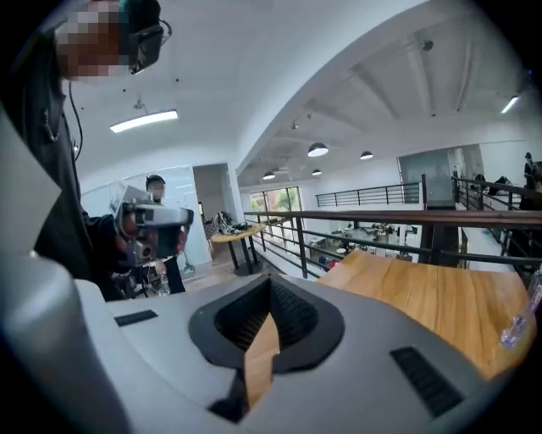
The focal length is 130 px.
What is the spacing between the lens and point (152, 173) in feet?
6.097

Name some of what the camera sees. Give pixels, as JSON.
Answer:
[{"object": "metal railing", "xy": [381, 222]}]

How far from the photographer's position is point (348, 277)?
1.186ft
